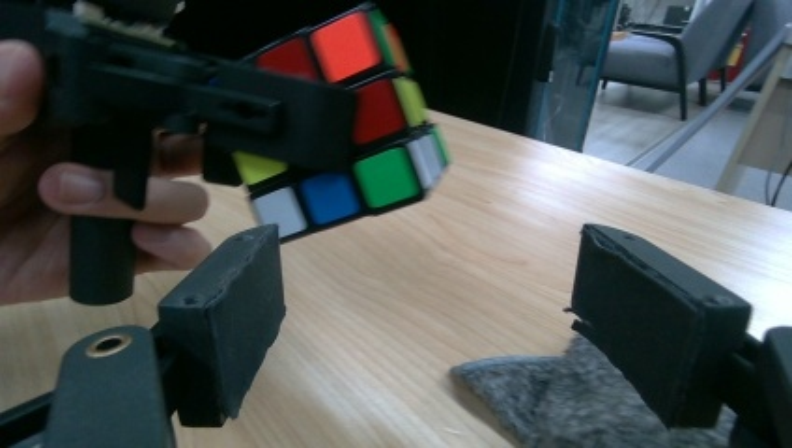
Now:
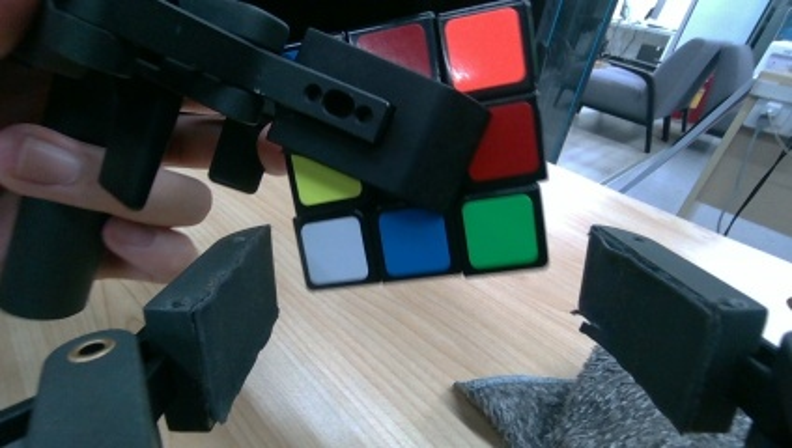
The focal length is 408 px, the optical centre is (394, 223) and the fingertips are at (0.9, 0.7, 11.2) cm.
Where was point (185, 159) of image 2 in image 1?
[180, 168]
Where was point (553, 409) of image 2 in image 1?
[545, 385]
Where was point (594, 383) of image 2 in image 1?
[578, 356]
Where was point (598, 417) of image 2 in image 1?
[579, 387]
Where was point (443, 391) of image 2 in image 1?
[441, 376]
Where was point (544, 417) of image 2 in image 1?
[536, 393]
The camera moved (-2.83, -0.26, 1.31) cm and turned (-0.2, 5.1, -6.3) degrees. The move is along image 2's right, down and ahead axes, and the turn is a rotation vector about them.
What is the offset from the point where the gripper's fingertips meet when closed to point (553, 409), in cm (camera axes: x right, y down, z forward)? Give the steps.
Same point in image 1: (545, 385)
Lens distortion: small
Corrected for the turn = (545, 385) rotated by (0.2, -5.1, 6.3) degrees = (487, 392)
Shift in x = 487 − 553 = -66 px
Pixels from centre = 487 − 394 = 93 px
Depth = (focal length × move right − pixels from centre × move ahead) ÷ shift = (408 × (-2.83) − 93 × 1.31) ÷ (-66) = (-1154.64 − 121.83) ÷ (-66) = -1276.47 ÷ (-66) = 19.3 cm
Right of the camera ≈ 7.6 cm
Down from the camera ≈ 8.9 cm
Offset = (right, down, depth) − fingertips = (7.6, 8.9, 19.3) − (0.9, 0.7, 11.2) = (6.7, 8.2, 8.1) cm
Between the fingers? no
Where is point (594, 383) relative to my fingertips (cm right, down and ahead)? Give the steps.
Same point in image 1: (578, 356)
Lens distortion: small
Corrected for the turn = (578, 356) rotated by (0.2, -5.1, 6.3) degrees = (521, 367)
Shift in x = 521 − 594 = -73 px
Pixels from centre = 521 − 394 = 127 px
Depth = (focal length × move right − pixels from centre × move ahead) ÷ shift = (408 × (-2.83) − 127 × 1.31) ÷ (-73) = (-1154.64 − 166.37) ÷ (-73) = -1321.01 ÷ (-73) = 18.1 cm
Right of the camera ≈ 9.0 cm
Down from the camera ≈ 7.2 cm
Offset = (right, down, depth) − fingertips = (9.0, 7.2, 18.1) − (0.9, 0.7, 11.2) = (8.1, 6.5, 6.9) cm
Between the fingers? no
